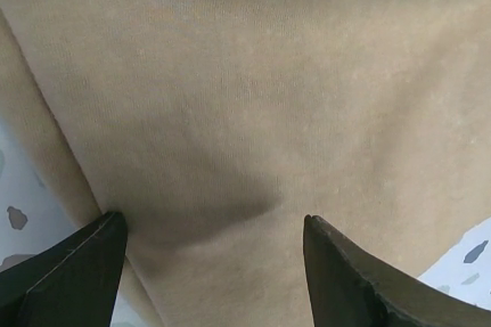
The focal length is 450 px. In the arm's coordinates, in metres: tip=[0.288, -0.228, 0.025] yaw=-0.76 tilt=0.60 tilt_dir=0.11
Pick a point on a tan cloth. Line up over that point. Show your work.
Tan cloth: pixel (221, 57)
Going straight down, the gripper lands at: (205, 212)
Gap right in the image: about 0.008 m
Gap up in the image: about 0.053 m
Image right, in the arm's axes = (cos(yaw), sin(yaw)) = (cos(-0.76), sin(-0.76)) = (0.725, -0.689)
Image up, in the arm's axes = (-sin(yaw), cos(yaw)) = (0.689, 0.725)
Move = gap right * image right + gap up * image up = 0.008 * (0.725, -0.689) + 0.053 * (0.689, 0.725) = (0.042, 0.033) m
Target = tip + move = (0.288, -0.228) + (0.042, 0.033) = (0.330, -0.195) m
Distance to move = sqrt(0.042^2 + 0.033^2) = 0.053 m
Already lined up (within 0.02 m)? 0.053 >= 0.02, so no
